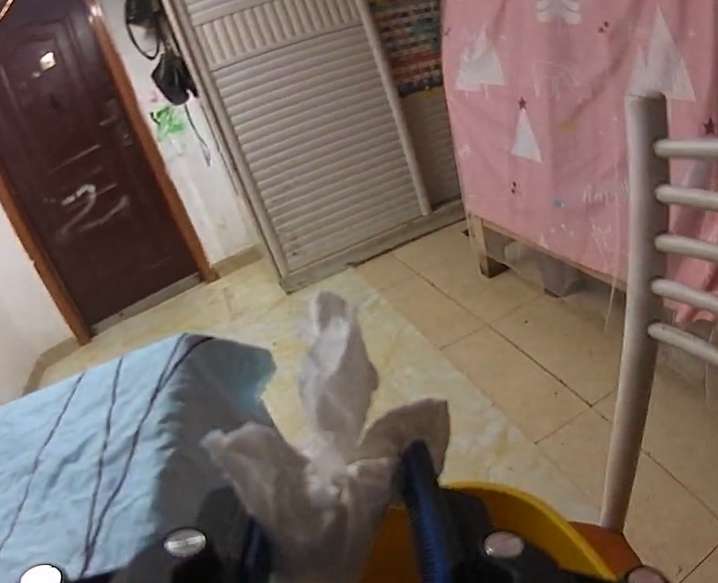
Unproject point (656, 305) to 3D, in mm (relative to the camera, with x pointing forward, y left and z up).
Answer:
(322, -230, -5)

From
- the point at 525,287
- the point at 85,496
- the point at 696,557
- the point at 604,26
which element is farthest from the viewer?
the point at 525,287

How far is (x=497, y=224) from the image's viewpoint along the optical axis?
151.8 centimetres

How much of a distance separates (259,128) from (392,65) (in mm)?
660

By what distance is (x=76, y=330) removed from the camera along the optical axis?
238.1 centimetres

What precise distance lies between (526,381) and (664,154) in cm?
106.9

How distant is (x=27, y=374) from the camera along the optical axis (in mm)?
2154

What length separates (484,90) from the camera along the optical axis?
1339 mm

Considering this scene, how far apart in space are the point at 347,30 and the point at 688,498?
6.521 ft

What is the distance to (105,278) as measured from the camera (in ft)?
7.951

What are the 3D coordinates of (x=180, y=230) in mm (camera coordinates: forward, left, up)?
(2460, 956, 345)

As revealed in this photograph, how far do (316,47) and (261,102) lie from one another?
0.329 metres

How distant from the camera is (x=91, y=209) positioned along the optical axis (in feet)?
7.470

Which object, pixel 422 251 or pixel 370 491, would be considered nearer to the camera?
pixel 370 491

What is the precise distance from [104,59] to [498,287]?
7.185 ft

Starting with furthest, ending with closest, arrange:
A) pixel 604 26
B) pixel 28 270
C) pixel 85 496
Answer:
1. pixel 28 270
2. pixel 604 26
3. pixel 85 496

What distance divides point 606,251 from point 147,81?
2.195 metres

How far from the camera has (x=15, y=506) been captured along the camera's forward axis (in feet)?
0.753

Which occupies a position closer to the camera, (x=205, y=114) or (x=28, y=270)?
(x=205, y=114)

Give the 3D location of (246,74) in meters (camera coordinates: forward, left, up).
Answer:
(1.743, 0.434, 0.874)

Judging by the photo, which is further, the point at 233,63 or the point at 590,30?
the point at 233,63

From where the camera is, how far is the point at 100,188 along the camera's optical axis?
7.416 feet

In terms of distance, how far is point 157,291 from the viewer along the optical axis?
2.563 metres
